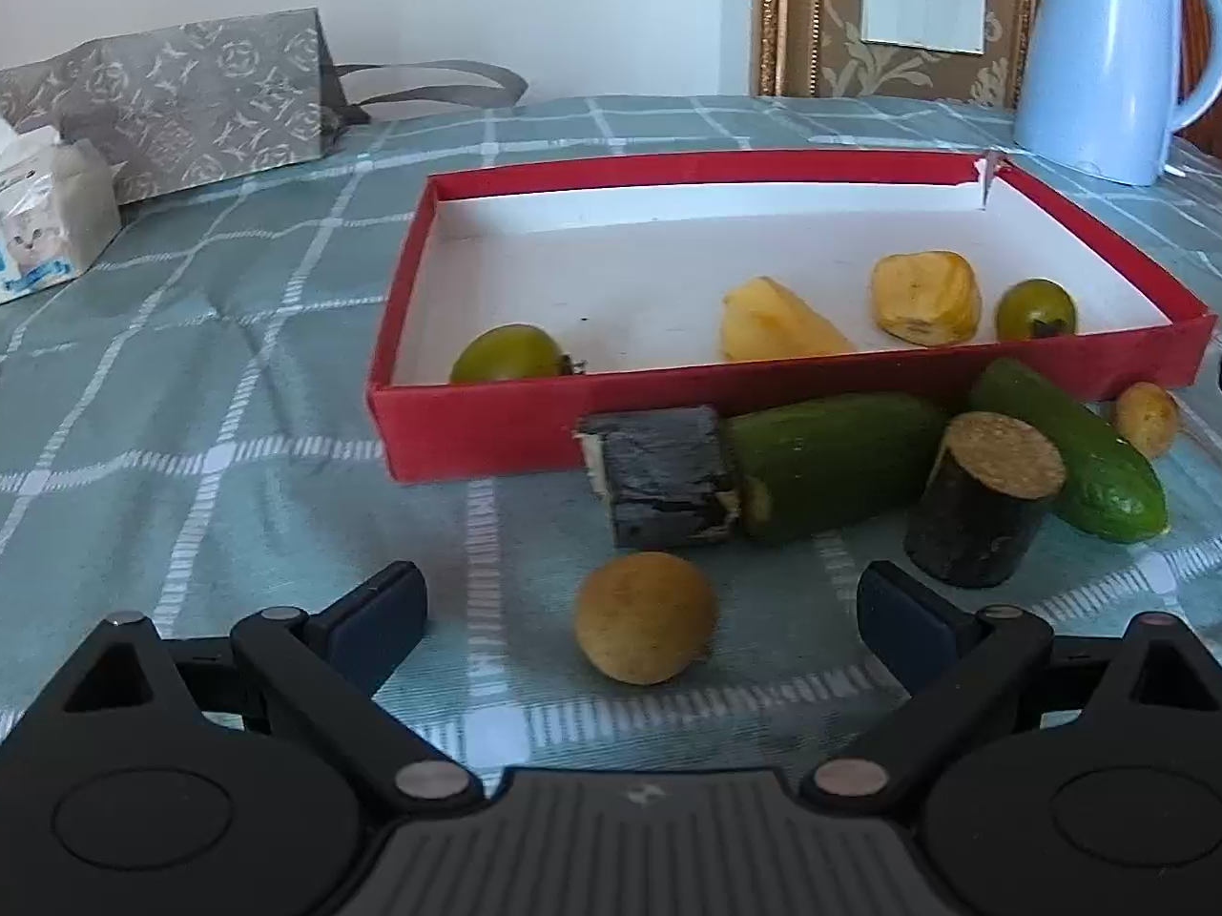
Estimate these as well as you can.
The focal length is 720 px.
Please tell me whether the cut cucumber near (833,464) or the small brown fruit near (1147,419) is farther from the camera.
The small brown fruit is the farther one.
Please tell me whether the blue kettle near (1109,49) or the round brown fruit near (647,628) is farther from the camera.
The blue kettle is the farther one.
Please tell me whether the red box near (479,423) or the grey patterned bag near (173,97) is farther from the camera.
The grey patterned bag is the farther one.
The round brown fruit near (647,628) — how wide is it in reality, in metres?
I'd say 0.030m.
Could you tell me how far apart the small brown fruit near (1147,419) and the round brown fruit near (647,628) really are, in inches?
About 7.1in apart.
